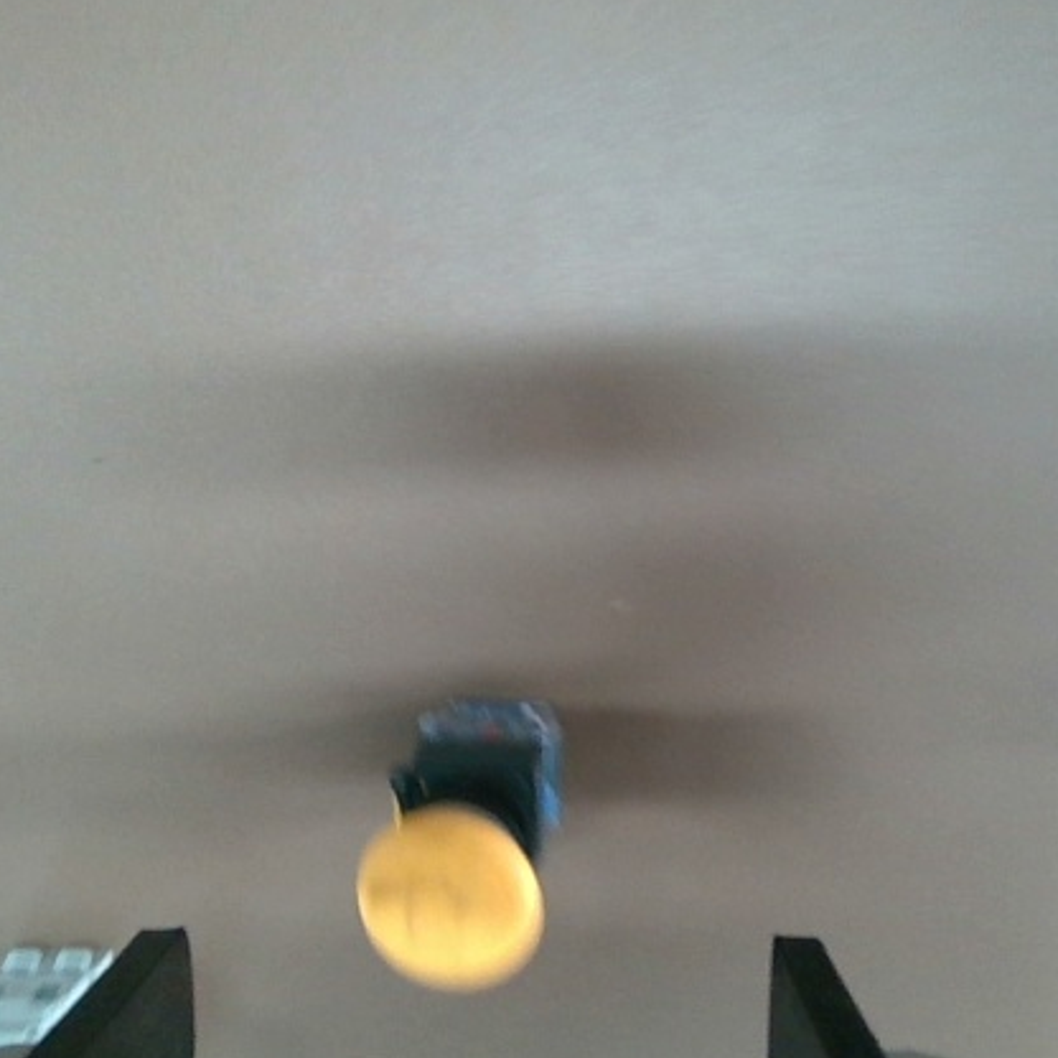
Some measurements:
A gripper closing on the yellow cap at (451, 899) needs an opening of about 3.7 centimetres.
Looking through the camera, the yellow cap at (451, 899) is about 20.1 centimetres away.
